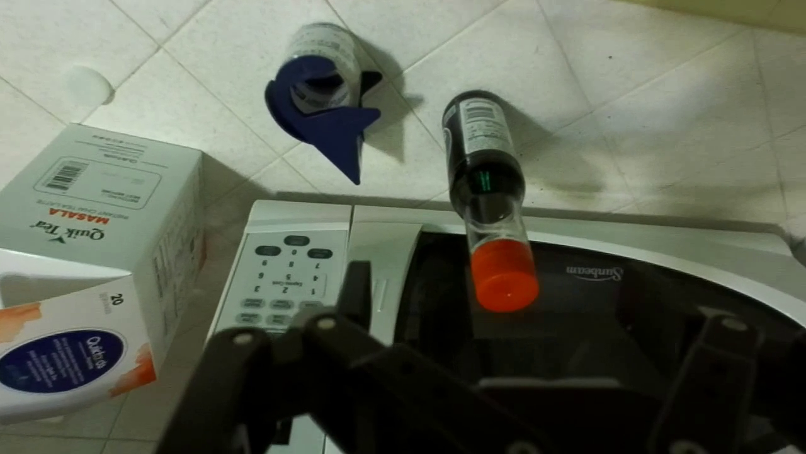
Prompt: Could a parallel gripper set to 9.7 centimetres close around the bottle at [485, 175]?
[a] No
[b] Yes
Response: [b] Yes

